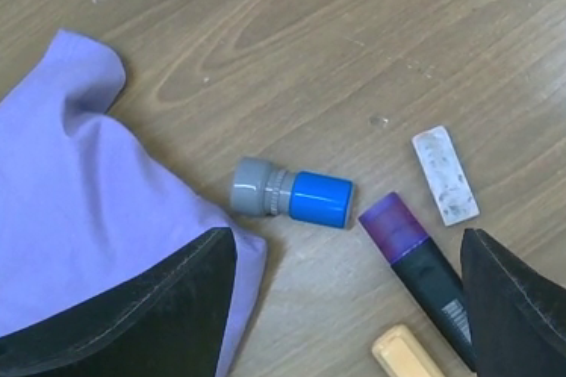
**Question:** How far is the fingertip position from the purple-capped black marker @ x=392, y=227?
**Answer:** 17.8 cm.

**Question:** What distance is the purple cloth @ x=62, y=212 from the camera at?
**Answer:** 31.6 cm.

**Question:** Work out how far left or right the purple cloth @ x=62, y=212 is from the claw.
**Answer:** 16.0 cm left.

